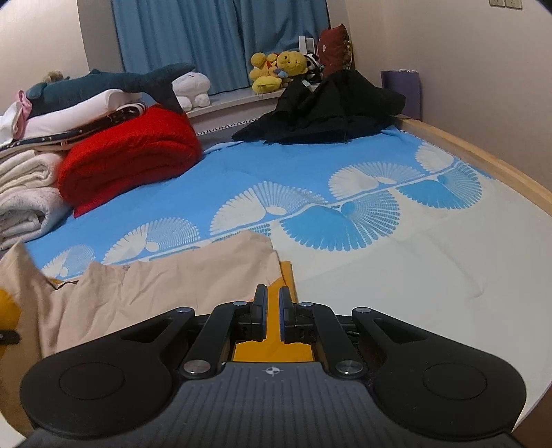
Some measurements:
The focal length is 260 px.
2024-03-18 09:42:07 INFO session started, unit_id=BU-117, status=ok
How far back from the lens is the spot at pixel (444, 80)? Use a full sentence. The distance between the lens and the spot at pixel (444, 80) is 89.7 centimeters.
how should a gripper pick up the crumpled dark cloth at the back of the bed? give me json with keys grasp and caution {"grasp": "pinch a raised fold from above and lift slowly", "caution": "don't snag the sheet underneath"}
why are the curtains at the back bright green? they're not green, they're blue
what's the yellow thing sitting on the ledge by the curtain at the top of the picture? it looks like a yellow stuffed toy.
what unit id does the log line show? it's BU-117
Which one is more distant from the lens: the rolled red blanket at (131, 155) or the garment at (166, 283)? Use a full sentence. Seen from the camera, of the rolled red blanket at (131, 155) and the garment at (166, 283) the further one is the rolled red blanket.
